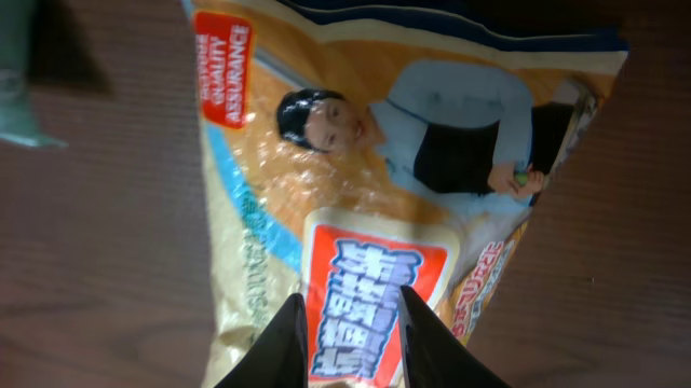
Operator: What is the fingertip distance to the bag at (394, 119)? (Unit: cm)
Robot: 5.6
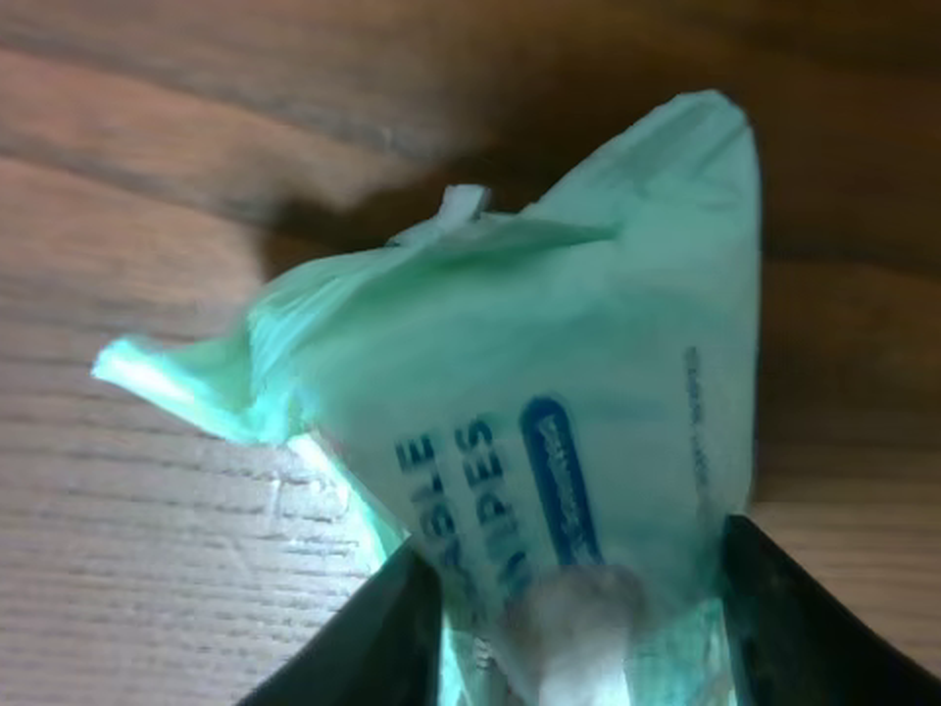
Operator: What is the fingertip distance to the mint-green crinkled foil packet? (Unit: cm)
Robot: 3.7
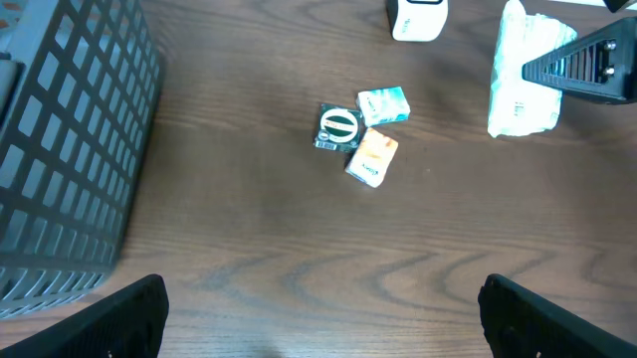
Operator: What is the fingertip distance to the teal packet at (339, 135)? (Unit: cm)
Robot: 39.3
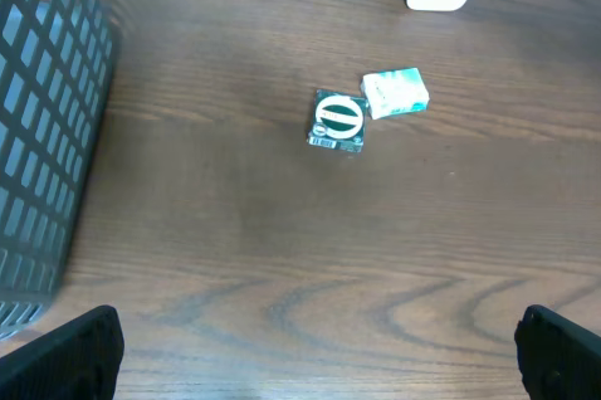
Operator: What is the fingertip distance to the teal-and-white box at (395, 91)? (Unit: cm)
Robot: 43.5
